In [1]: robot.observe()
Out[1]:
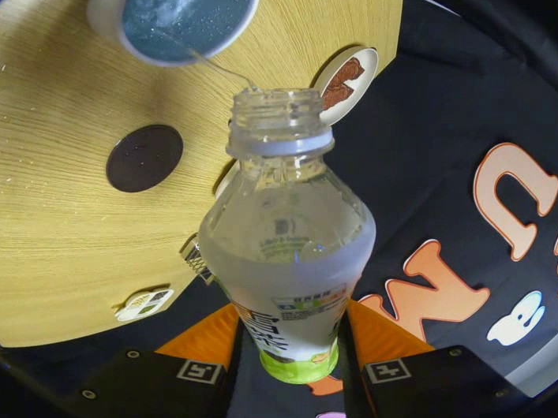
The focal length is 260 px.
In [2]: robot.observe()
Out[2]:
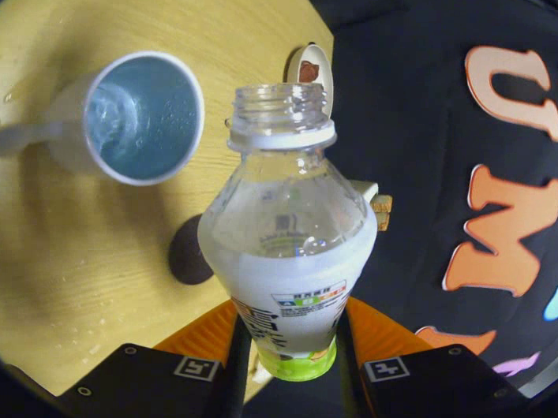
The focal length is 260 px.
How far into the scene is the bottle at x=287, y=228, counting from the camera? Approximately 7.4 centimetres.
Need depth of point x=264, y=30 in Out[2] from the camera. That's 34.4 centimetres.
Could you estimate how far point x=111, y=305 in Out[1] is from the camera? Depth: 56.1 centimetres.
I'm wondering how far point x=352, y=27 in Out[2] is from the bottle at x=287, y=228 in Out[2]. That's roughly 87.8 centimetres.
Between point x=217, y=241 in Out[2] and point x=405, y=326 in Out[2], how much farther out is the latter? Point x=405, y=326 in Out[2] is 49.8 centimetres farther back.
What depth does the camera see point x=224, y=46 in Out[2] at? Point x=224, y=46 in Out[2] sits about 28.7 centimetres away.
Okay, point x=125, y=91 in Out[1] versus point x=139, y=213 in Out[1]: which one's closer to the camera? Point x=125, y=91 in Out[1] sits closer.
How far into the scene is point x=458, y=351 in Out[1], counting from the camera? Somewhere near 6.3 centimetres.
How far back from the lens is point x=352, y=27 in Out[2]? 60.1 centimetres, roughly.
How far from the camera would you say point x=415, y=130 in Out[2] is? The camera is 54.4 centimetres from point x=415, y=130 in Out[2].
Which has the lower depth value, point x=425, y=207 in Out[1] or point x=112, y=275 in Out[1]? Point x=112, y=275 in Out[1].
